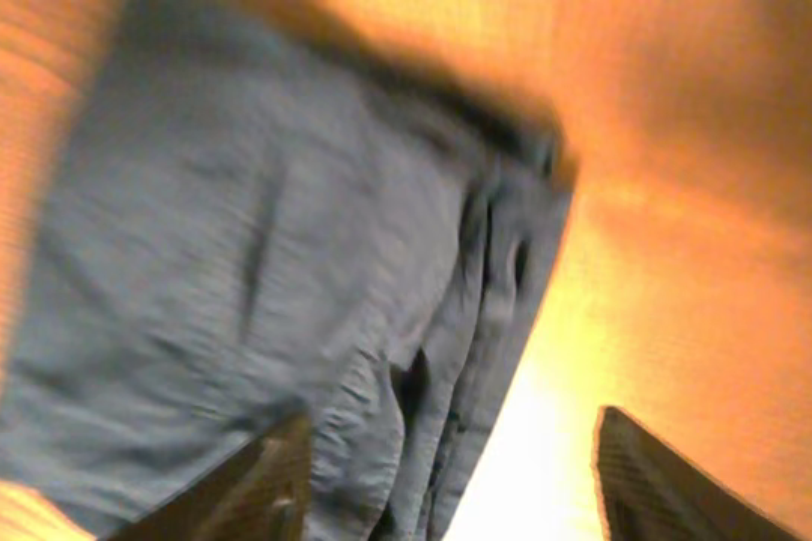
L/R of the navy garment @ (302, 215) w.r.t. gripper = left
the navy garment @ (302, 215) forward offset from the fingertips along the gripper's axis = 18 cm
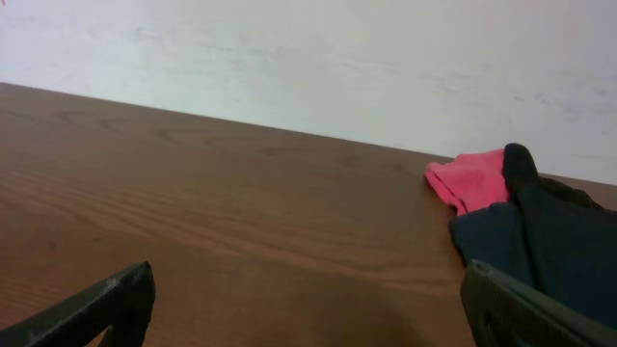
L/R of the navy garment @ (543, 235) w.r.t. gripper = right
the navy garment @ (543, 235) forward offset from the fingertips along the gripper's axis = 20 cm
